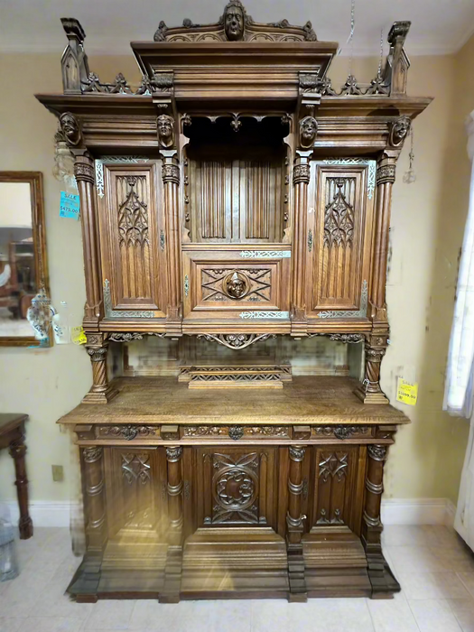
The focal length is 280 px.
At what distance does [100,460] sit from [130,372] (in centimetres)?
53

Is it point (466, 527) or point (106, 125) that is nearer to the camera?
point (106, 125)

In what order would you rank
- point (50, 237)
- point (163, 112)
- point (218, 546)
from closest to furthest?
point (163, 112)
point (218, 546)
point (50, 237)

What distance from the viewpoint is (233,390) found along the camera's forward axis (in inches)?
61.2

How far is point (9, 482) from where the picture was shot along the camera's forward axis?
6.03 ft

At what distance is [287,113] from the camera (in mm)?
1257

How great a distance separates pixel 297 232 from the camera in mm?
1306

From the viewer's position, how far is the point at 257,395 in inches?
59.4

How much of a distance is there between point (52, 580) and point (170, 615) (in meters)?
0.68

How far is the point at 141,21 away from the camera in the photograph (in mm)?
1487

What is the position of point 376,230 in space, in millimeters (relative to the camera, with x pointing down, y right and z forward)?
(-400, 652, 1333)

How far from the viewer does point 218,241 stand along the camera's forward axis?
5.28 feet

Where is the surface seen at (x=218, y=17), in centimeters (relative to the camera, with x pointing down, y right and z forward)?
(-155, -9, 147)

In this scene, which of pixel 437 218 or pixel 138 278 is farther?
pixel 437 218

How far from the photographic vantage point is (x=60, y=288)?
1.71 metres

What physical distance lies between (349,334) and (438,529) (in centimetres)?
152

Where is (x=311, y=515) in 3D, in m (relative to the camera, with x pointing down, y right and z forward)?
(1.01, 0.38, 1.45)

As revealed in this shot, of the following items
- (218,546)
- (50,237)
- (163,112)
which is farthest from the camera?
(50,237)

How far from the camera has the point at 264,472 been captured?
140 centimetres

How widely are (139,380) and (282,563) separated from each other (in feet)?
3.93

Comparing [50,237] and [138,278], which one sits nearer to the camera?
[138,278]

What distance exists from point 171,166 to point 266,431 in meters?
1.29

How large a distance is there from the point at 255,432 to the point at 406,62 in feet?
5.82
